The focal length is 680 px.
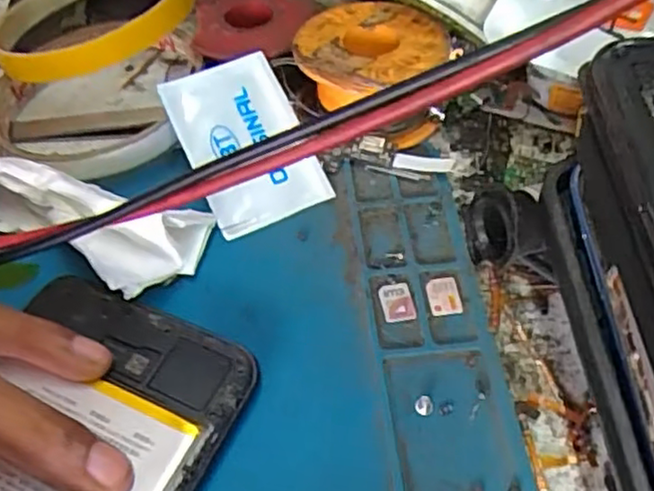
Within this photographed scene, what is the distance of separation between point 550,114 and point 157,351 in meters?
0.164

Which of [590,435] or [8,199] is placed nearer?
[590,435]

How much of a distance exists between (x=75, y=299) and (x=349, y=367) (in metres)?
0.082

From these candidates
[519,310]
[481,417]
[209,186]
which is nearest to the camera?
[209,186]

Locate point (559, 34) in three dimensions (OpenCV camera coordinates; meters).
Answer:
(0.041, -0.037, 0.123)

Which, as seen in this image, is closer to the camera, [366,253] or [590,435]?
[590,435]

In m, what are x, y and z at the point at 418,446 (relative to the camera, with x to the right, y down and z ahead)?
(0.023, 0.051, 0.174)

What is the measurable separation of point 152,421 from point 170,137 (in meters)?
0.103

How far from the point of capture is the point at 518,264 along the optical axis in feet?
0.677

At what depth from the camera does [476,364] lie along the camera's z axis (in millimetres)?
187

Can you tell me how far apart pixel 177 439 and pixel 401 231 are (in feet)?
0.313

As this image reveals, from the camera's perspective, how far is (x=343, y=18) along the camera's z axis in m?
0.252

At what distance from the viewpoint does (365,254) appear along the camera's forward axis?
214mm

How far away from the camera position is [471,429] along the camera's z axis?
176mm

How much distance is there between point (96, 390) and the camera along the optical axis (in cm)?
17.7

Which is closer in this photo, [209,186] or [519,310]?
[209,186]

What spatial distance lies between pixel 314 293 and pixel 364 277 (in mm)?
16

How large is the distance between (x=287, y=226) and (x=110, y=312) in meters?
0.062

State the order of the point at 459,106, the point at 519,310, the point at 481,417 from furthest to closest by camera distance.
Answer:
the point at 459,106 > the point at 519,310 > the point at 481,417

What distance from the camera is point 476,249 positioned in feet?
0.686

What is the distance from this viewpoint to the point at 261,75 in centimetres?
24.2

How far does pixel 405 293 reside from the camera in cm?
20.3

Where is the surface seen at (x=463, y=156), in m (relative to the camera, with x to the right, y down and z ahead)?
(0.048, -0.031, 0.241)
